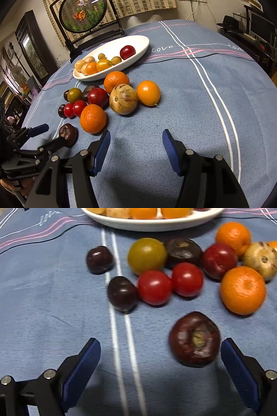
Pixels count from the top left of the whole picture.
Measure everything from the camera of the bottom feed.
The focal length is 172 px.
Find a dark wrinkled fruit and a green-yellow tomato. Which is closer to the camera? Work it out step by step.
Dark wrinkled fruit: at (195, 338), depth ≈ 12.0 cm
Green-yellow tomato: at (147, 256), depth ≈ 15.5 cm
Depths: 12.0 < 15.5
Closer to the camera: dark wrinkled fruit
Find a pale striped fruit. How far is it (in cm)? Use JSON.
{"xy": [262, 260], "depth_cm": 16.1}
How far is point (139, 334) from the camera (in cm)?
14.2
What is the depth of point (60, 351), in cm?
12.8
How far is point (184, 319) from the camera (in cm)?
12.8
